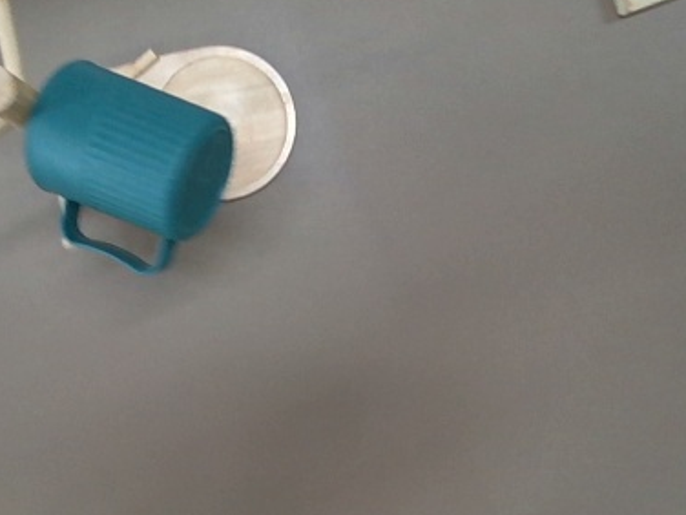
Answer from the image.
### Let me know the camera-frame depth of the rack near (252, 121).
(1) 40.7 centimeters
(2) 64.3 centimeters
2

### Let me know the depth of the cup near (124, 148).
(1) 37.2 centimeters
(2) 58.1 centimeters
1

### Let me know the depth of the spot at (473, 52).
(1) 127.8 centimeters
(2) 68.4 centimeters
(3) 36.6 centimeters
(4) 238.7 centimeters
2

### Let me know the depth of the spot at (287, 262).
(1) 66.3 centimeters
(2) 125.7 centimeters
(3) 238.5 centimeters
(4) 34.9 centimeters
1

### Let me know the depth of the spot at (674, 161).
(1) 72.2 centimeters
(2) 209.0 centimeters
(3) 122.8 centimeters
1

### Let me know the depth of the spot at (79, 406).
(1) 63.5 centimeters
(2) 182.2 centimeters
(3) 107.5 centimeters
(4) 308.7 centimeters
1

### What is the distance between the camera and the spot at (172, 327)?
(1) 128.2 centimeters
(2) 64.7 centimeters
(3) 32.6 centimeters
2

